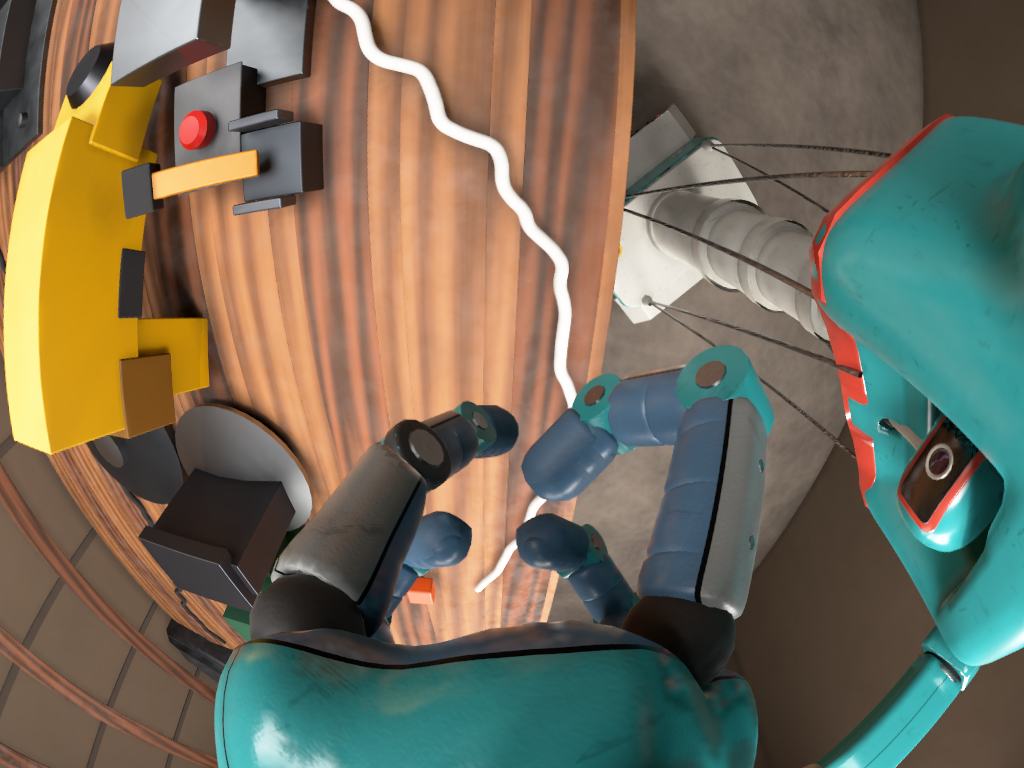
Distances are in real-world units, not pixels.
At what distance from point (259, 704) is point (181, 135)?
44.2cm

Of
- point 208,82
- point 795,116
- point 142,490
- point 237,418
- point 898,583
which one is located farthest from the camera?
point 898,583

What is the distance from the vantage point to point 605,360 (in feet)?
4.269

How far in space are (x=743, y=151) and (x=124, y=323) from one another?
4.762 feet

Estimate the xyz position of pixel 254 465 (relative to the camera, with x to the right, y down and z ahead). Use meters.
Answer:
(-0.366, 0.116, 0.475)

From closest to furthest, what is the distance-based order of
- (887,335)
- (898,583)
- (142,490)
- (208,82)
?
1. (887,335)
2. (208,82)
3. (142,490)
4. (898,583)

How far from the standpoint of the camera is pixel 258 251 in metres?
0.366

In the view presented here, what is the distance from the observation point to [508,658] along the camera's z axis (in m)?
0.028

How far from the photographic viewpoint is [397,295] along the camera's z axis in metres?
0.404

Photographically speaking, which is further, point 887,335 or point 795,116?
point 795,116

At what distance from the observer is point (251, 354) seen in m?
0.430

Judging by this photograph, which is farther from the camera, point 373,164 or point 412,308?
point 412,308

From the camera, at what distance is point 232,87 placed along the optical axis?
232mm

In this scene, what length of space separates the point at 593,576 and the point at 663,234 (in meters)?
0.822

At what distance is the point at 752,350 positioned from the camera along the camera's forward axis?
4.219ft

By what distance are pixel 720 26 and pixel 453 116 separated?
1148 millimetres

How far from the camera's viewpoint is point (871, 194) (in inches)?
6.20

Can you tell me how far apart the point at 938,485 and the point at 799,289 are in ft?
0.628

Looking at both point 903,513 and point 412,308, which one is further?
point 412,308

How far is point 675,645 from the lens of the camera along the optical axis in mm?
37

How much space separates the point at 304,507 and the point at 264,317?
0.294 meters

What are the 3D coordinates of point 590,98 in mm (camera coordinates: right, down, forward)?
(74, -270, 303)

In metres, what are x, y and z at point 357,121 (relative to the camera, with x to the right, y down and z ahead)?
(-0.150, -0.255, 0.307)
